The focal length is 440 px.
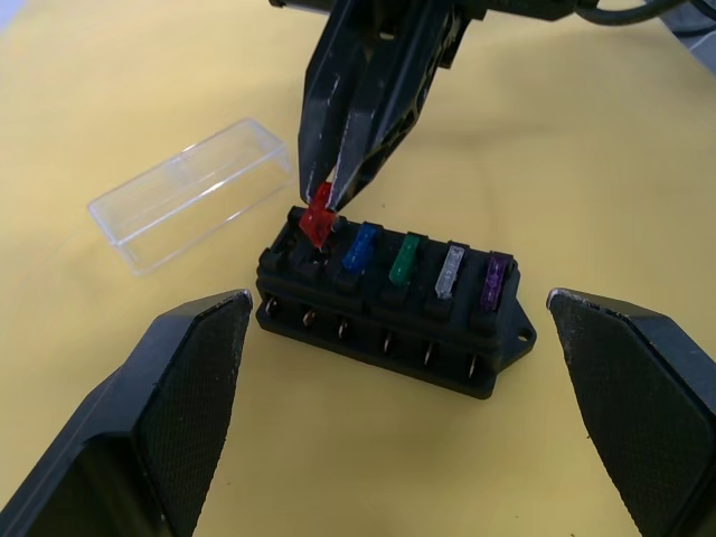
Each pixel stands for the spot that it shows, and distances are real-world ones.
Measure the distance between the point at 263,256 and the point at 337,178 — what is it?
1.79 inches

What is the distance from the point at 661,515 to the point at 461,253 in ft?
0.345

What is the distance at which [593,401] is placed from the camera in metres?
0.085

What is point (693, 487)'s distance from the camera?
2.38 inches

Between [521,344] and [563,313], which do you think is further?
[521,344]

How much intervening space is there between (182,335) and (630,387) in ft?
0.245

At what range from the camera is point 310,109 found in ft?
0.473

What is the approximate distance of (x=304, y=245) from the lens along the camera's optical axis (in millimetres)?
172

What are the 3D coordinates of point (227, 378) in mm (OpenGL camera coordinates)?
(-25, -22, -87)

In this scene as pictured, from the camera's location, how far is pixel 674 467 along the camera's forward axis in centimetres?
6.3

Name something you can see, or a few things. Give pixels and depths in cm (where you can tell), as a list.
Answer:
- black fuse box [386, 318]: 15.9 cm
- clear cover [190, 191]
- red fuse [319, 213]

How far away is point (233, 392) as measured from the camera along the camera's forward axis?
0.296 feet

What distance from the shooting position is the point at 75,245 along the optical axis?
0.219m

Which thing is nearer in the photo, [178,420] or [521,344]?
[178,420]

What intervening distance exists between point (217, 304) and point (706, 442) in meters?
0.080

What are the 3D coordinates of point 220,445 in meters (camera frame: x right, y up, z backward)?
(-0.026, -0.033, -0.083)

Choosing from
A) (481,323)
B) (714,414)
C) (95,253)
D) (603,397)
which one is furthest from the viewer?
(95,253)

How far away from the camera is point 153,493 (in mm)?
61
